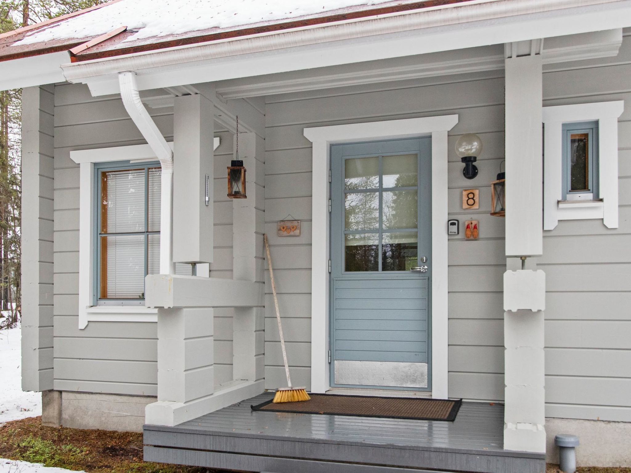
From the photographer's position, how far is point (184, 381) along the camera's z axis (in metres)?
3.22

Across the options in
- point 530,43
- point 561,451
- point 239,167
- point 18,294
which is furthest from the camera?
point 18,294

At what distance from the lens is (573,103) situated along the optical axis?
358 centimetres

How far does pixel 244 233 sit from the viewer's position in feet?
13.8

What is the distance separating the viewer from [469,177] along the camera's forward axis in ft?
12.5

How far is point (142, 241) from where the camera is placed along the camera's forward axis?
4.63m

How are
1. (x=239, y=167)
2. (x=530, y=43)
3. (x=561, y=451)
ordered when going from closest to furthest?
1. (x=530, y=43)
2. (x=561, y=451)
3. (x=239, y=167)

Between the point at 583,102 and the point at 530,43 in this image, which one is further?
the point at 583,102

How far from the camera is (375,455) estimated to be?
2.81m

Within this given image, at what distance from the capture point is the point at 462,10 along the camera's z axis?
248 cm

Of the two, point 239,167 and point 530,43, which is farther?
point 239,167

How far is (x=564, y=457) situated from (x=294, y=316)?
6.63ft

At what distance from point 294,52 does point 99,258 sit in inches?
110

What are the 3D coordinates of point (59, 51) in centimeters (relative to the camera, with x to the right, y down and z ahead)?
(-159, -115, 343)

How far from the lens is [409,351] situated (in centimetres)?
397

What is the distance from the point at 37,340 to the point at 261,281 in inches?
79.8

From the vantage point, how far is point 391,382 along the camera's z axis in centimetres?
400

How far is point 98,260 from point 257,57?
2.65 meters

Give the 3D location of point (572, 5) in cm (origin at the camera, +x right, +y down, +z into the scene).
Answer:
(110, -99, 236)

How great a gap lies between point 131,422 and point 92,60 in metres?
2.88

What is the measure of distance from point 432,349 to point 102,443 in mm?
2606

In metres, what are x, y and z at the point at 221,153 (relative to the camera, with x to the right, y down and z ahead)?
(-0.75, -0.67, 4.42)

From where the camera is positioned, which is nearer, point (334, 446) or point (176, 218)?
point (334, 446)
